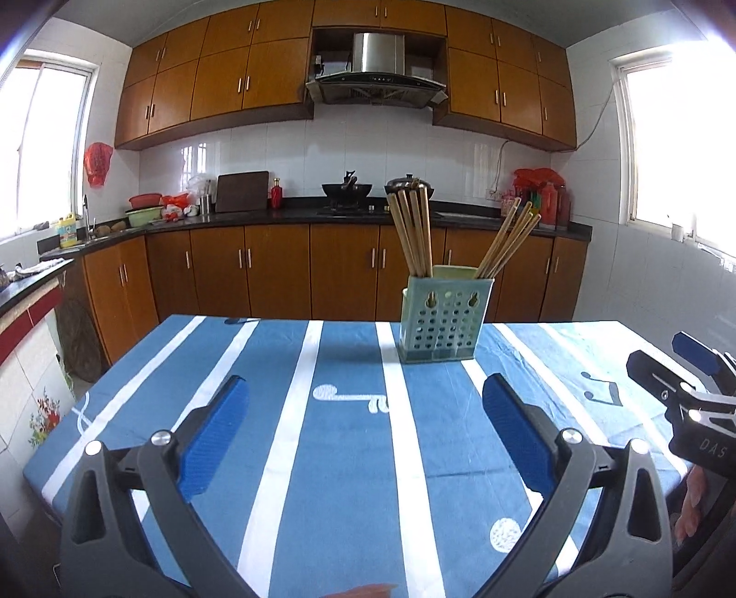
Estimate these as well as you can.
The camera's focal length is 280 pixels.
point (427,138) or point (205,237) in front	point (205,237)
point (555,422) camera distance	30 cm
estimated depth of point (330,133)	182 cm
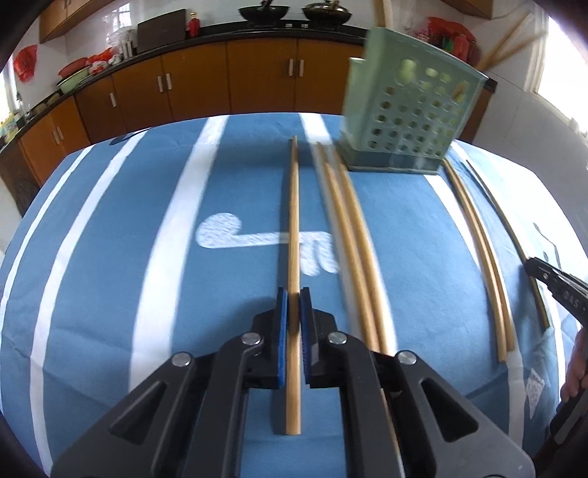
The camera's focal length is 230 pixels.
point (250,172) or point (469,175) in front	point (250,172)
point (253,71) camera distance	99 cm
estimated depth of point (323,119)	29 cm
